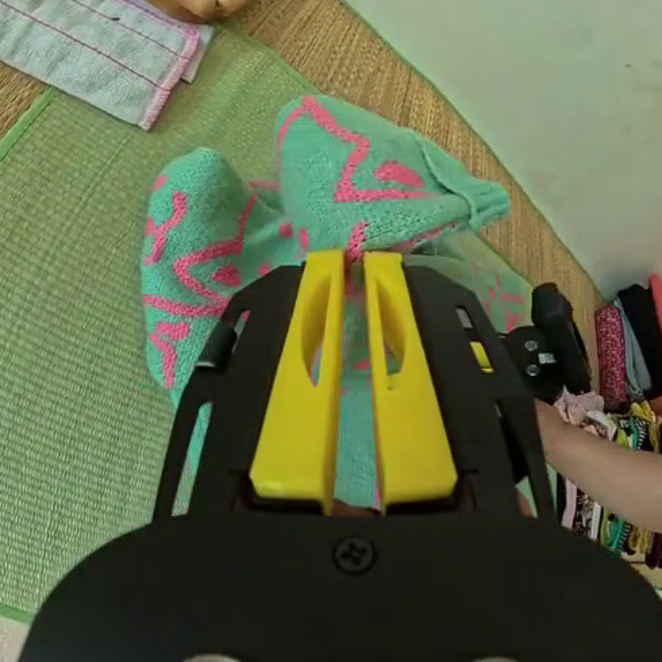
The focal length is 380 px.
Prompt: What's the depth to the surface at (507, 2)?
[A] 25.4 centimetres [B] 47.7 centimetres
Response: [B] 47.7 centimetres

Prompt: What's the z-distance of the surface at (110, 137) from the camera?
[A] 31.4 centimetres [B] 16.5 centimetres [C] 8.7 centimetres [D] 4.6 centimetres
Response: [A] 31.4 centimetres

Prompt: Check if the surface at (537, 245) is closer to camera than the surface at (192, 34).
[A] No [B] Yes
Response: [A] No

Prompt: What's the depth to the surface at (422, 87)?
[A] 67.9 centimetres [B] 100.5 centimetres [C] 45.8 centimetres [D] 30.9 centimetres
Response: [A] 67.9 centimetres

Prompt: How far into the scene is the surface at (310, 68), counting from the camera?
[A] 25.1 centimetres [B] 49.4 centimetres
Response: [B] 49.4 centimetres

